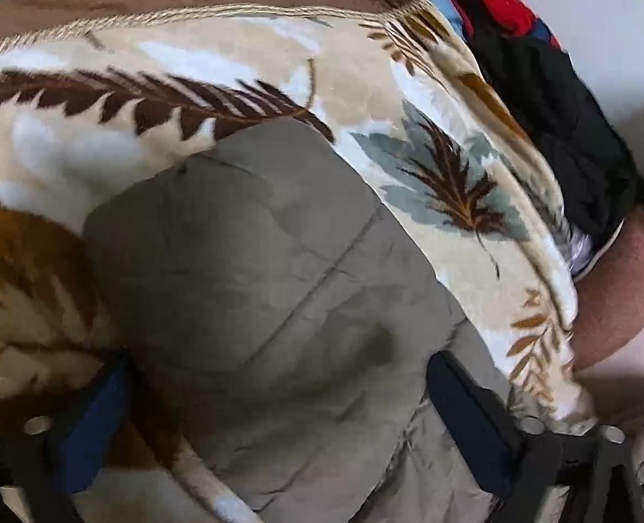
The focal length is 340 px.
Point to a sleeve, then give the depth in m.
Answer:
(264,272), 0.113 m

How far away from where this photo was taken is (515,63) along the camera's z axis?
34.2cm

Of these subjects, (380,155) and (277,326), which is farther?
(380,155)

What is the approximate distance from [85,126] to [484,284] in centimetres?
26.1

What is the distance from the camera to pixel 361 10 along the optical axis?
297 millimetres

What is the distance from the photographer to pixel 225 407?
97mm

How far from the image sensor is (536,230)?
28.1 cm

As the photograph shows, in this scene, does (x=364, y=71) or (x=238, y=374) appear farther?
(x=364, y=71)

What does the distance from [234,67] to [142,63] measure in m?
0.058

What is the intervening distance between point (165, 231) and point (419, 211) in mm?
164

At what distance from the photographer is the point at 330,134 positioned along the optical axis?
0.666ft

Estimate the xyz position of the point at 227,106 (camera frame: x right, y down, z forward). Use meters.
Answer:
(-0.050, -0.084, 0.165)

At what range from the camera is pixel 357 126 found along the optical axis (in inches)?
8.54

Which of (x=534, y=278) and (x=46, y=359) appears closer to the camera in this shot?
(x=46, y=359)

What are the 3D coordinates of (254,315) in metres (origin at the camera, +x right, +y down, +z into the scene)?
(-0.022, 0.017, 0.107)

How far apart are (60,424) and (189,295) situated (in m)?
0.056

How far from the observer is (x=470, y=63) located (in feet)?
1.009

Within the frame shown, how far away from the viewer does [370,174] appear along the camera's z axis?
0.675ft
